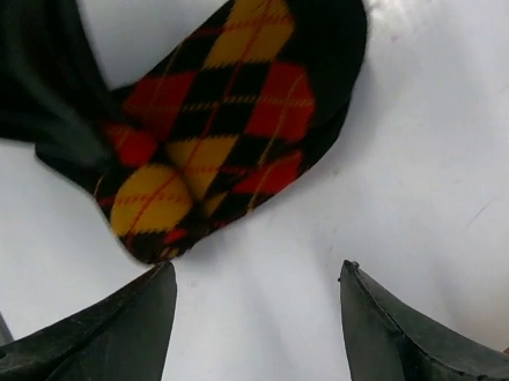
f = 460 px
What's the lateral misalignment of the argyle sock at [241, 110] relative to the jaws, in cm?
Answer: Left 1.0 cm.
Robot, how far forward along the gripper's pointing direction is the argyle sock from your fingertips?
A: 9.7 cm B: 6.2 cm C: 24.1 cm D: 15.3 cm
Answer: A: 9.7 cm
